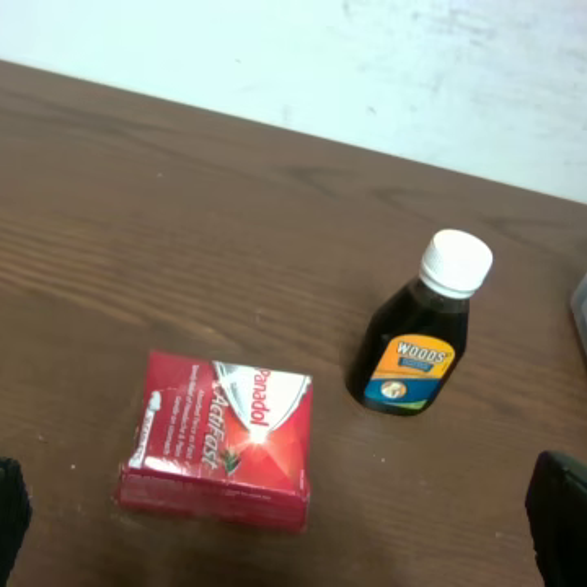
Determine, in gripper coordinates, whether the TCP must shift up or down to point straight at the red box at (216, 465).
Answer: down
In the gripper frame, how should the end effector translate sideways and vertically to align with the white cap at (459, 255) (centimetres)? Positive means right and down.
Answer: (9.2, 2.1)
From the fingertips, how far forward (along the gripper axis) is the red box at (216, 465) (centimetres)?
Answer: 10.4
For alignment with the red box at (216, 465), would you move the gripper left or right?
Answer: left
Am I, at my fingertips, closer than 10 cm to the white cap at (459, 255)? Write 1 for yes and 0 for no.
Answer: 0
